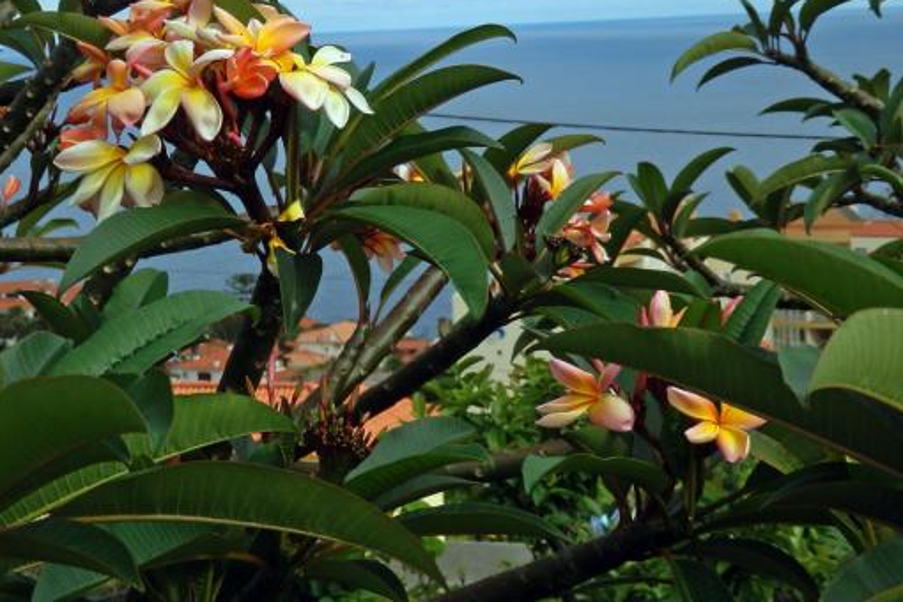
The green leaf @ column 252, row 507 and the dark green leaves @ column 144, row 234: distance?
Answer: About 0.28 m
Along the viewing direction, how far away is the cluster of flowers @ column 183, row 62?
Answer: About 1.59 m
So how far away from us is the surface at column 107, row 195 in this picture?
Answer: About 1.59 m
